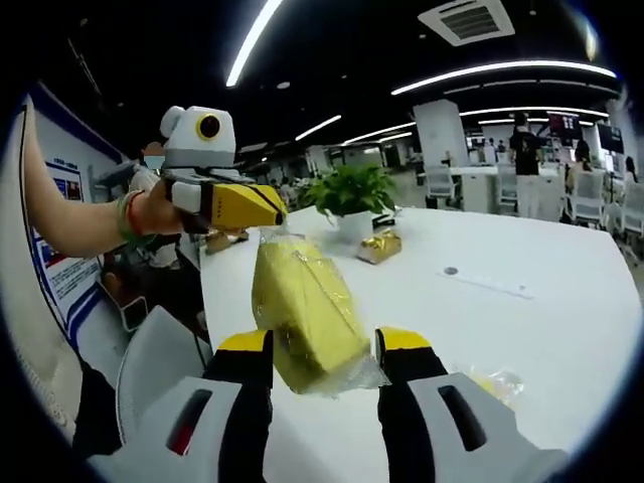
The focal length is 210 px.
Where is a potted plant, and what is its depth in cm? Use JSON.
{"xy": [352, 193], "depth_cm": 78.3}
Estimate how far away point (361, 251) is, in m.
0.708
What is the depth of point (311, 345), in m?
0.093
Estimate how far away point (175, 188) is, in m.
0.136
